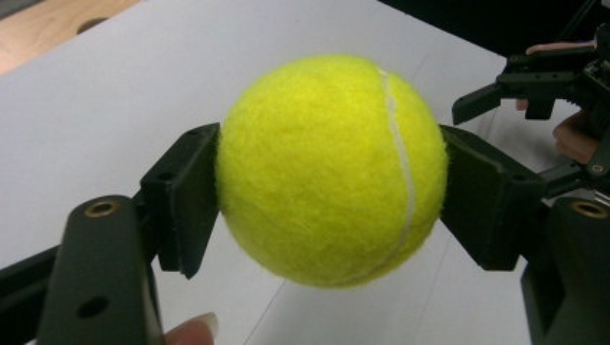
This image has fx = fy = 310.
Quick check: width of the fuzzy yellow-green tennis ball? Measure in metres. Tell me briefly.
Around 0.066 meters, I'd say.
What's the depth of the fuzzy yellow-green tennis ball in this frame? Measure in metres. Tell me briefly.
Maybe 0.076 meters.
